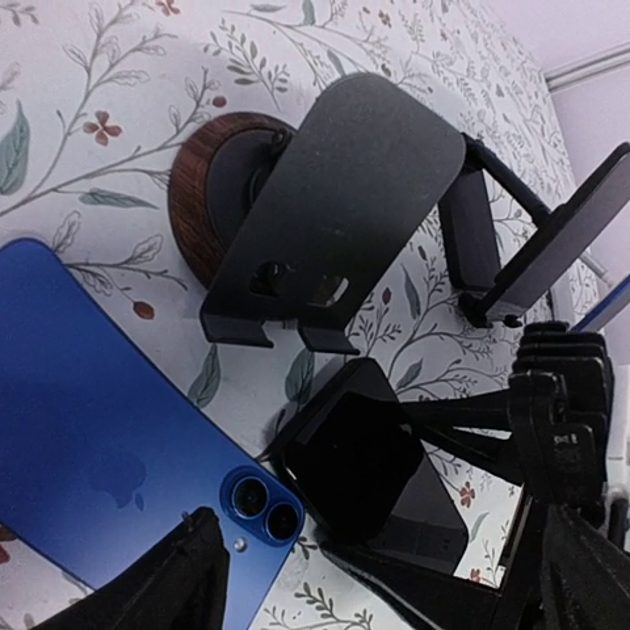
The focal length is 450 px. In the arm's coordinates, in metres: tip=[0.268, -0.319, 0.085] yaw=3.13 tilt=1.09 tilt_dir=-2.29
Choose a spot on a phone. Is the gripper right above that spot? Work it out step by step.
Phone: pixel (91, 458)
Spot straight below the gripper: (222, 499)
Offset right in the image ~ -0.046 m
Offset up in the image ~ 0.011 m
Image right, in the arm's axes = (cos(yaw), sin(yaw)) = (cos(3.13), sin(3.13)) = (-1.000, 0.012)
Image up, in the arm's axes = (-sin(yaw), cos(yaw)) = (-0.012, -1.000)
Move = offset right * image right + offset up * image up = -0.046 * (-1.000, 0.012) + 0.011 * (-0.012, -1.000) = (0.046, -0.012) m
Goal = tip + move = (0.268, -0.319) + (0.046, -0.012) = (0.314, -0.331) m
Distance to move = sqrt(0.046**2 + (-0.012)**2) = 0.048 m
Lined up (within 0.02 m)? 0.048 >= 0.02, so no
